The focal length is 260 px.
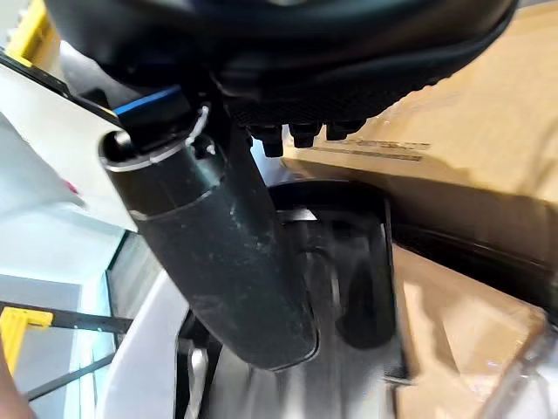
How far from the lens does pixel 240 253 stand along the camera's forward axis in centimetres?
6.4

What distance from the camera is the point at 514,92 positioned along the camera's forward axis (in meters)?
0.17

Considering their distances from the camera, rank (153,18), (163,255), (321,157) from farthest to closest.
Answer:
(321,157), (163,255), (153,18)

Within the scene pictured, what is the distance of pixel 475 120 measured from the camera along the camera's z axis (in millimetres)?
178

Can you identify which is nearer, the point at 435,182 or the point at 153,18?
the point at 153,18

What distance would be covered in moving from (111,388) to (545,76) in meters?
0.46

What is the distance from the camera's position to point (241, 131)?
0.211 feet

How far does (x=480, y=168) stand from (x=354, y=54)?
16.4 centimetres

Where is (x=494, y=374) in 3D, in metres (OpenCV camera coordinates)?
(0.115, 0.083, 0.138)

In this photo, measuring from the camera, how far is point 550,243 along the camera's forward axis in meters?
0.14

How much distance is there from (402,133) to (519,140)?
7.7 cm

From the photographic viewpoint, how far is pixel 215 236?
0.06 meters

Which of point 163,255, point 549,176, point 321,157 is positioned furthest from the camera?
point 321,157

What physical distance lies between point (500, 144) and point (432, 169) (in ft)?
0.12

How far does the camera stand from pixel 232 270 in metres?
0.07

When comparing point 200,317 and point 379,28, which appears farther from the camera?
point 200,317

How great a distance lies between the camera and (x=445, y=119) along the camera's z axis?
0.19m

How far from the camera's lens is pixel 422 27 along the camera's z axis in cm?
4.3

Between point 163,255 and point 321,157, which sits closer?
point 163,255

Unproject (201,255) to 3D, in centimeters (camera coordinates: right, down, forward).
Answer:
(-1.8, 0.9, 6.2)

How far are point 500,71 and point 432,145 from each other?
0.208 feet

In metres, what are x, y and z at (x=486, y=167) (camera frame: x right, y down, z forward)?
(0.129, -0.031, 0.162)

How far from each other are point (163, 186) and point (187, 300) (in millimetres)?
35
